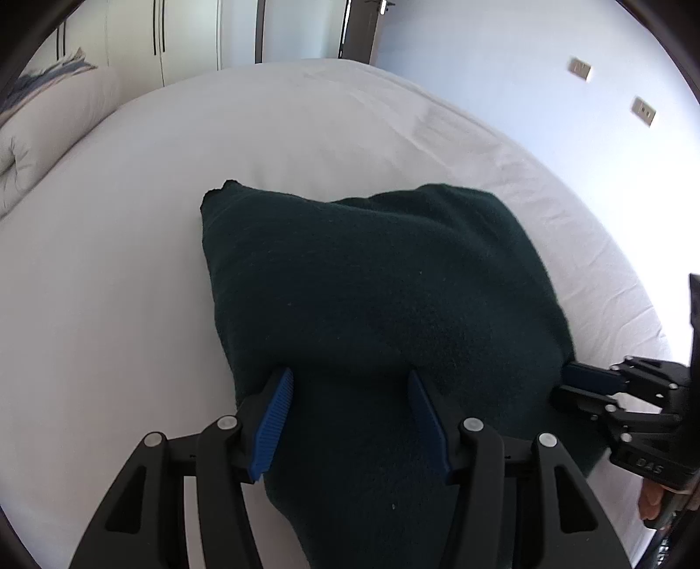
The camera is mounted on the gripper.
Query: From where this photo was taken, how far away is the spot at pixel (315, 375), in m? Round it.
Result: 0.11 metres.
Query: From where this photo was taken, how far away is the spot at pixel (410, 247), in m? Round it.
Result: 0.15 metres.
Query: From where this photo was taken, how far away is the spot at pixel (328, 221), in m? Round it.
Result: 0.14 metres.
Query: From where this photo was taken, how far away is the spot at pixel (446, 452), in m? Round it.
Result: 0.06 metres.
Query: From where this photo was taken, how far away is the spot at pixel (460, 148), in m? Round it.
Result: 0.33 metres.
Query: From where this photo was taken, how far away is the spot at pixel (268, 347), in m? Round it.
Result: 0.11 metres.
